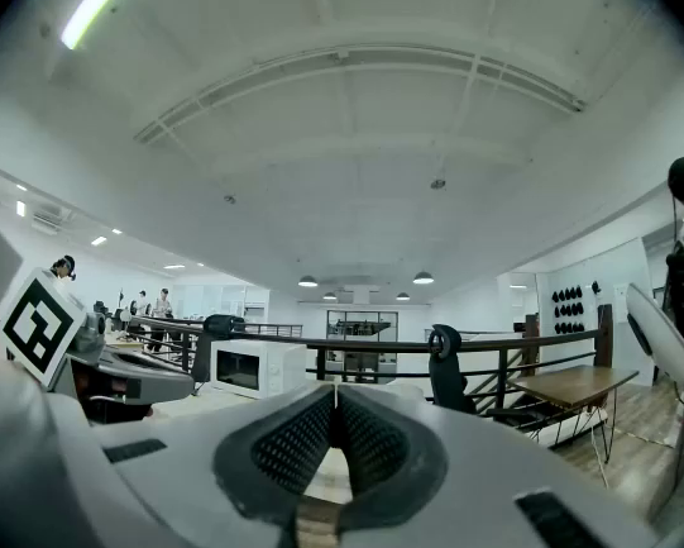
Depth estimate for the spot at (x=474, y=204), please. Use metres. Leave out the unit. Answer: 3.21
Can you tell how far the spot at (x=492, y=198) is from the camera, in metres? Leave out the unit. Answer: 2.97
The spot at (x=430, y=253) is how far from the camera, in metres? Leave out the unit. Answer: 4.93
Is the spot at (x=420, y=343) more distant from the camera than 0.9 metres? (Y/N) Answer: Y.
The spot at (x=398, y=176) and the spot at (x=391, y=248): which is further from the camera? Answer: spot at (x=391, y=248)
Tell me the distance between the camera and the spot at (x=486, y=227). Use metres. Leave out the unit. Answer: 3.30
